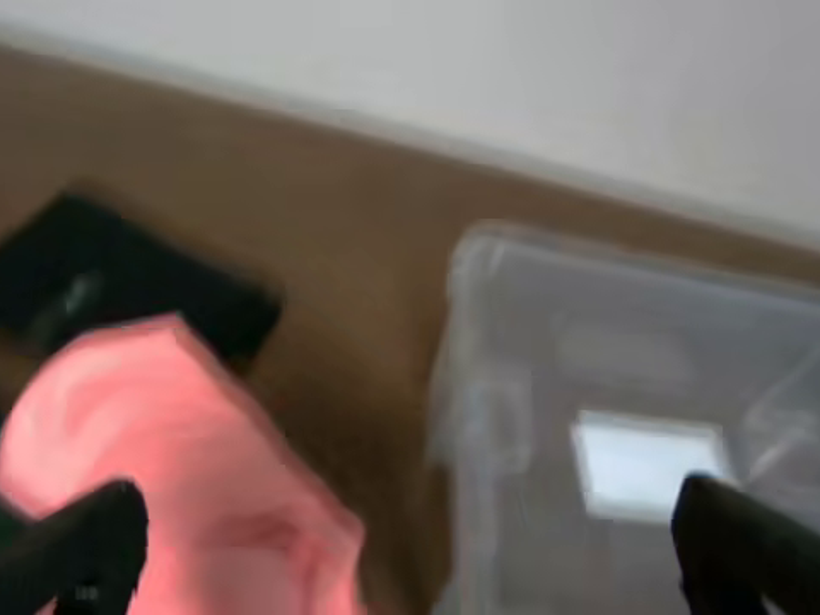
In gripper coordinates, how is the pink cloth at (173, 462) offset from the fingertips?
left 0.117 m, down 0.126 m, forward 0.152 m

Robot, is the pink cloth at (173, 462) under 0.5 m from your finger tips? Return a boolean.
true

